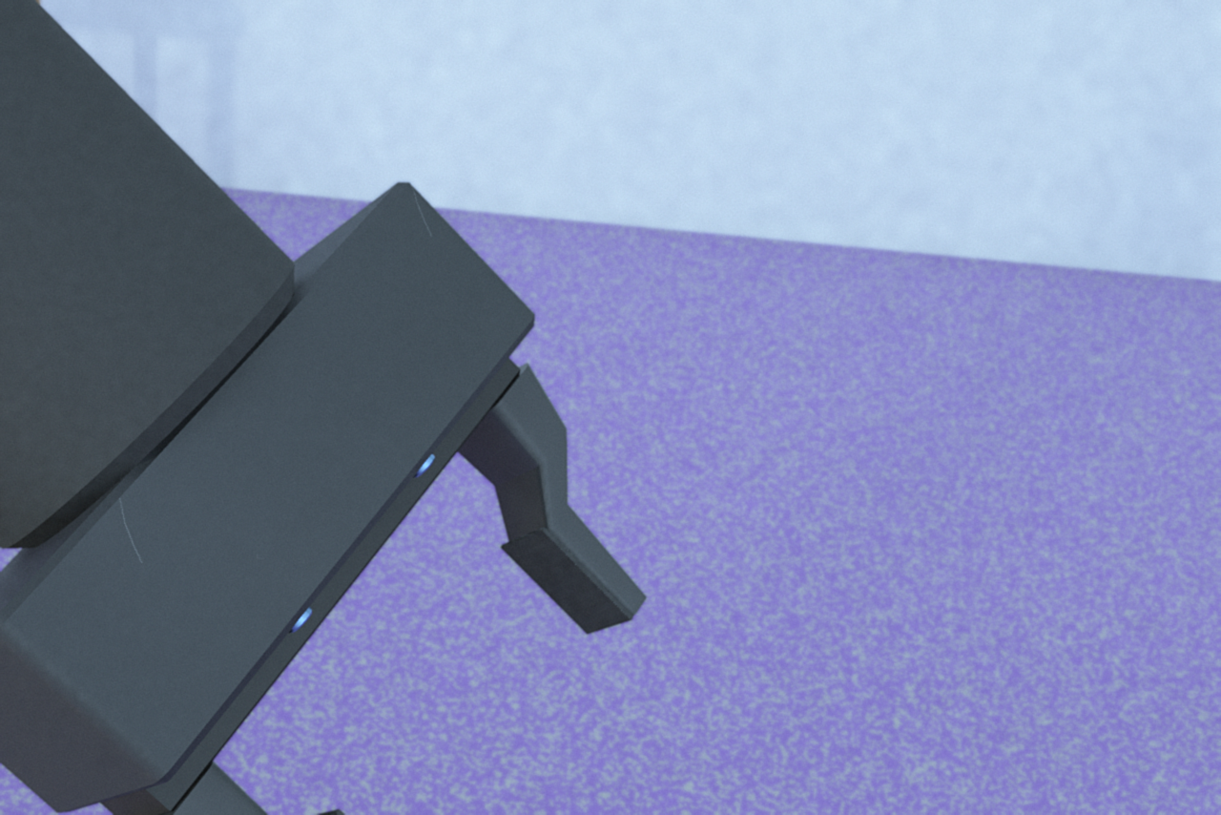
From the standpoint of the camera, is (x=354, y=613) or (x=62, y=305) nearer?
(x=62, y=305)

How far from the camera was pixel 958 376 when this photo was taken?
2.557m

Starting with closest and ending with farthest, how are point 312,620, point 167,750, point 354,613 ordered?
point 167,750 < point 312,620 < point 354,613

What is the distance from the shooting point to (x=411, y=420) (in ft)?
0.992

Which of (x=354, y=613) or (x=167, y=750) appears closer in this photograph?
(x=167, y=750)

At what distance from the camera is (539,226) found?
2.822 meters

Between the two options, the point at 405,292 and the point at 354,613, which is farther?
the point at 354,613

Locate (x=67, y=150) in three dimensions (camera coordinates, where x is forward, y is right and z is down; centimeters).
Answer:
(27.2, -7.7, -3.6)

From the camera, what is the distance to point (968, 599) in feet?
6.879

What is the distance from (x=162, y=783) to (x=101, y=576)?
0.033 m

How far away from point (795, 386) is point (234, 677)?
2227 millimetres

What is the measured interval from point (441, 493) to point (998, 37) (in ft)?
3.684

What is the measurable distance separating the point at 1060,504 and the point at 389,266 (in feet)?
6.804

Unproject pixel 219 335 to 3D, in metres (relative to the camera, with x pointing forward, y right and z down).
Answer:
(0.277, -0.056, -0.010)

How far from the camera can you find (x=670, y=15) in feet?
8.878

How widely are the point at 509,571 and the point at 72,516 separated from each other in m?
1.772

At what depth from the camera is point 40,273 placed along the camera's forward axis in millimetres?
267

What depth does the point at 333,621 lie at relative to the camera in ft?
6.337

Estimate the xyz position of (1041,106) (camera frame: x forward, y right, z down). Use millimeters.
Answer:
(2788, 622, -435)

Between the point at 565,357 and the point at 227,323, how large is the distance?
2200 mm

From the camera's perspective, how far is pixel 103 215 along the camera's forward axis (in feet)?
0.892

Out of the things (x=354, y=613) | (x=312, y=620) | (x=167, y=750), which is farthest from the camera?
(x=354, y=613)

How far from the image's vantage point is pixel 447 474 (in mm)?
2198
